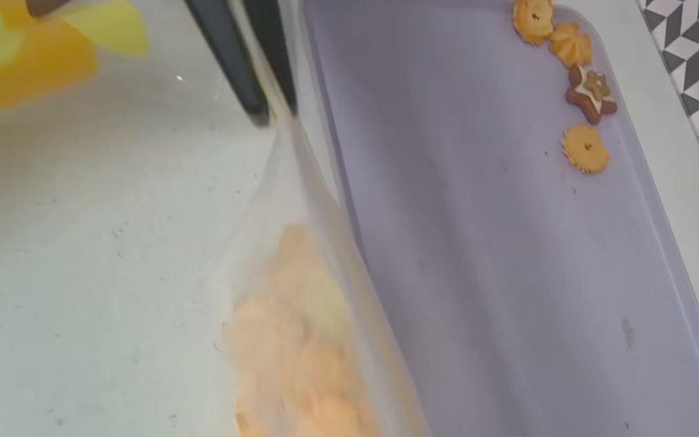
Operator: How far is it from the spot at pixel (206, 313) over to the spot at pixel (481, 16)?
1: 0.340 meters 2: 0.613 meters 3: 1.105 meters
Robot: 1: 0.340 meters
Operator: distance camera the spot at pixel (80, 134)
1: 0.271 meters 2: 0.515 meters
Robot: 1: 0.271 meters
Operator: how far away is the spot at pixel (481, 16) from the camera in this shot
1: 0.203 meters 2: 0.424 meters 3: 1.854 meters 4: 0.887 meters
Robot: 2: 0.424 meters
Operator: What is the distance between the camera and the spot at pixel (567, 289)?
1: 0.193 meters 2: 0.337 meters
Robot: 2: 0.337 meters
Operator: I'd like to know which is nearer the camera: the spot at pixel (63, 287) or the spot at pixel (483, 216).
1: the spot at pixel (483, 216) 2: the spot at pixel (63, 287)
Robot: 2: the spot at pixel (63, 287)
Operator: What's the camera depth reading for the spot at pixel (206, 313)?
1: 0.252 meters 2: 0.504 meters
Robot: 1: 0.252 meters
